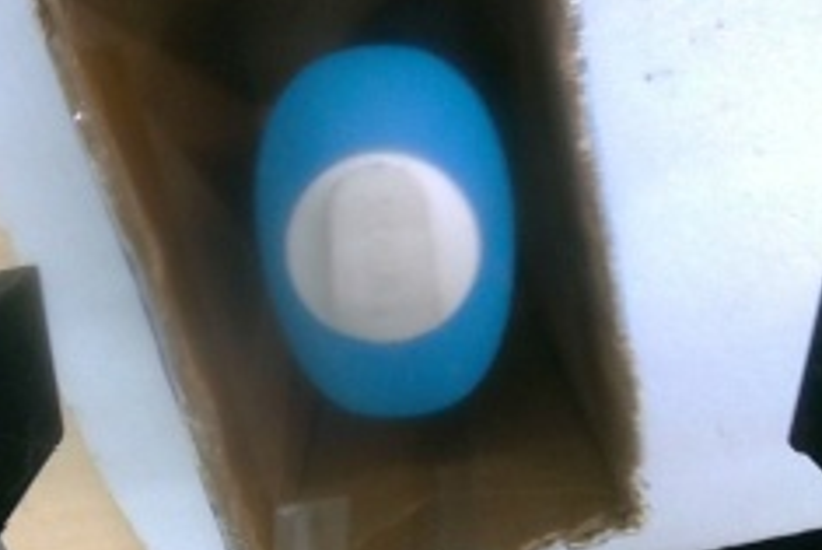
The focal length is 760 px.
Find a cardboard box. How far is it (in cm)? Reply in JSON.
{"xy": [498, 471], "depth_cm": 20.8}
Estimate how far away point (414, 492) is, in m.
0.212
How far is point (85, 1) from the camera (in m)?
0.152
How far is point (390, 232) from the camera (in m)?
0.124
